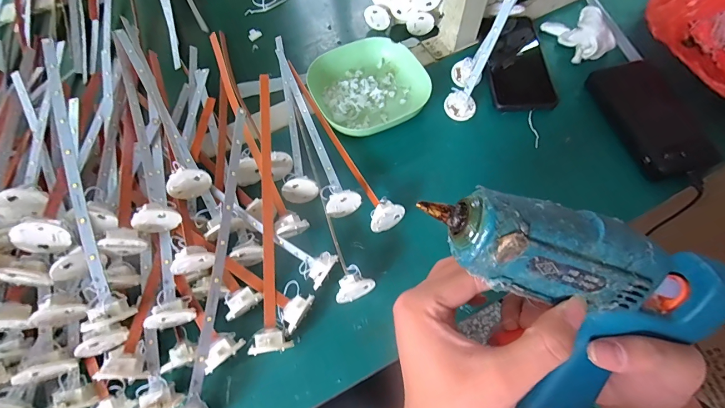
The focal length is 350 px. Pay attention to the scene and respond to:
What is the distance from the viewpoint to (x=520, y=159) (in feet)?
1.36

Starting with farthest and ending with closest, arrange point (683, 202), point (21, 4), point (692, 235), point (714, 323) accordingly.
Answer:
point (21, 4) → point (692, 235) → point (683, 202) → point (714, 323)

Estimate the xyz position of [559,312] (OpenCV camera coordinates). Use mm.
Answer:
(98, 54, 175)

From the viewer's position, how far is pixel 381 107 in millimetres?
458

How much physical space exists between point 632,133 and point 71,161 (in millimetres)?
578

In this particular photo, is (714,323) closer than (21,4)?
Yes

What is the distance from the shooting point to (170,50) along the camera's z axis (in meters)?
0.53

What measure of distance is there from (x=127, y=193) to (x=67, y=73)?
0.33 meters

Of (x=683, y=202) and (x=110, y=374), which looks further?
(x=683, y=202)

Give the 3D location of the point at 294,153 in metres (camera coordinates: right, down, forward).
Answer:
(-0.080, -0.060, 0.421)

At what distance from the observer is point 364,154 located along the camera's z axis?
0.42 meters

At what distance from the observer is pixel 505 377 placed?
0.17m

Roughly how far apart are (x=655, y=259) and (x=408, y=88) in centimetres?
35.5

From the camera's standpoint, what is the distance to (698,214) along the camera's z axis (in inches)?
19.50

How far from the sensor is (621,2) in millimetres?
538

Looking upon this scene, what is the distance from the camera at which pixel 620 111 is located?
41.4 centimetres

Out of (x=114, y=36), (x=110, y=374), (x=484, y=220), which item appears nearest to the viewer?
(x=484, y=220)

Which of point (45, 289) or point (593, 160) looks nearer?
point (45, 289)

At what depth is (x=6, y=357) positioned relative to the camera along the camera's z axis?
0.29 metres

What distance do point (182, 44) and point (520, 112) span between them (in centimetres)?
50.2

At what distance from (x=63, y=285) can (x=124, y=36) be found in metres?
0.30

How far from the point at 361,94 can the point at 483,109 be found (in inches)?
6.19

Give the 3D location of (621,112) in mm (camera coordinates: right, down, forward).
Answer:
(303, -107, 412)
